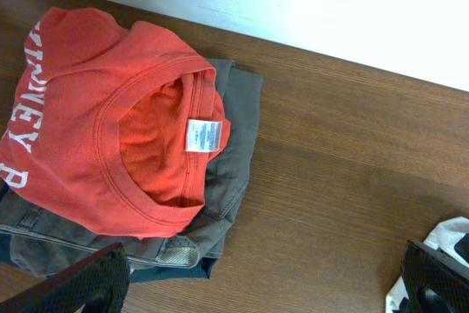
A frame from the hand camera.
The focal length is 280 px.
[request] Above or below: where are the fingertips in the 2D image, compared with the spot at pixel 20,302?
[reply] Above
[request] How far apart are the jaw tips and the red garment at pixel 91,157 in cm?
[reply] ~25.5 centimeters
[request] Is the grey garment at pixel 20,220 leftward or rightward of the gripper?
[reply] Left
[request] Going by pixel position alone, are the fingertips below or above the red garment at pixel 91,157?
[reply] Below
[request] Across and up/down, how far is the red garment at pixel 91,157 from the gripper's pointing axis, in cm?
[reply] Left 17.5 centimeters, down 5.1 centimeters
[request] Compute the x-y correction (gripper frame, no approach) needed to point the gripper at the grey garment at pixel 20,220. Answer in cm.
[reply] Left 25.1 centimeters, down 11.0 centimeters
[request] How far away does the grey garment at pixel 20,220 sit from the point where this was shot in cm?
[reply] ~28.4 centimeters
